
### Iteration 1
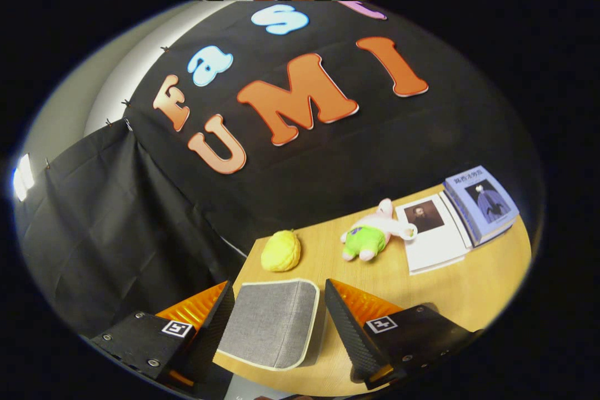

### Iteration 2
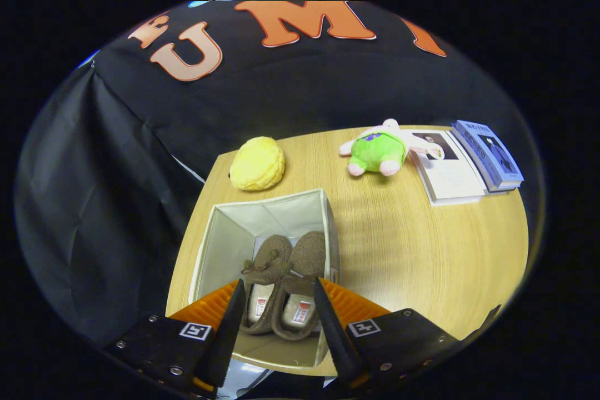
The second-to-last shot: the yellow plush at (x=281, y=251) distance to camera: 24.2 inches
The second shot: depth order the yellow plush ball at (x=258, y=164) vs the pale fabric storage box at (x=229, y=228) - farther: the yellow plush ball
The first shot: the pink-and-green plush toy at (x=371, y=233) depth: 17.3 inches
